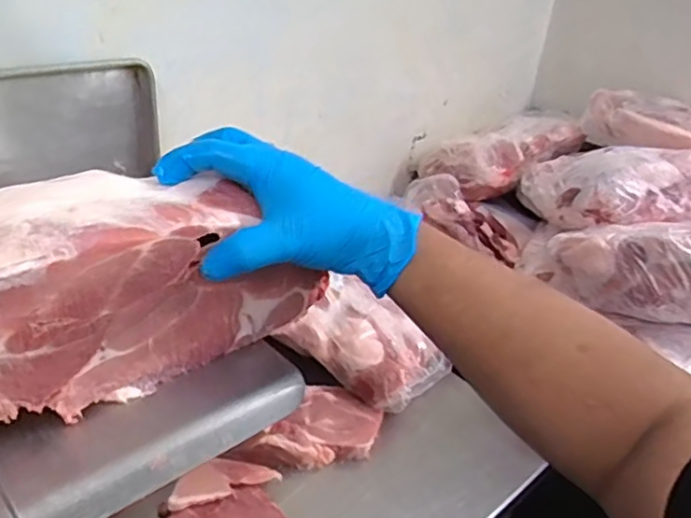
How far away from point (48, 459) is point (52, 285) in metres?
0.11

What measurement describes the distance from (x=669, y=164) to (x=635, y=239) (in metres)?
0.19

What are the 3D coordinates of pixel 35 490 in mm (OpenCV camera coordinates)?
(-170, 126, 349)

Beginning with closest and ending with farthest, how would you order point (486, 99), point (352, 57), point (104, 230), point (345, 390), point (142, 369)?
1. point (104, 230)
2. point (142, 369)
3. point (345, 390)
4. point (352, 57)
5. point (486, 99)

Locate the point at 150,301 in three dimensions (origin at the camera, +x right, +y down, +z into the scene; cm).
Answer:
(-12.1, 2.6, 39.3)

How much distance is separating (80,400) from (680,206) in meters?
0.95

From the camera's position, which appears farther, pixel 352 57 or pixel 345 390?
pixel 352 57

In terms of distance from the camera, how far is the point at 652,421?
1.211ft

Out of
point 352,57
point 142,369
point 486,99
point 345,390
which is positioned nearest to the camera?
point 142,369

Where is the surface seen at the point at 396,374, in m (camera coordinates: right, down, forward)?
(0.076, 0.172, 0.942)

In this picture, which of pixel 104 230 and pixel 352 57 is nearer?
pixel 104 230

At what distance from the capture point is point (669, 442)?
1.185 feet

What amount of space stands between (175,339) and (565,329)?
0.835 ft

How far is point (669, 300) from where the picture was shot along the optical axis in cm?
87.7

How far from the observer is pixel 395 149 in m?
1.35

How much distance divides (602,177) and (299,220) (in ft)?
2.36

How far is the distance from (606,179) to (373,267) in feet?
2.25

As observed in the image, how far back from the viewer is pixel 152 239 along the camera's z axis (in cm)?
37.5

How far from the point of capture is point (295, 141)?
1.12 metres

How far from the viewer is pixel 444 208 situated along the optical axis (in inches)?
44.59

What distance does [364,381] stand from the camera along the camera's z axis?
0.93 m

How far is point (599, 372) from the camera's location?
0.39m
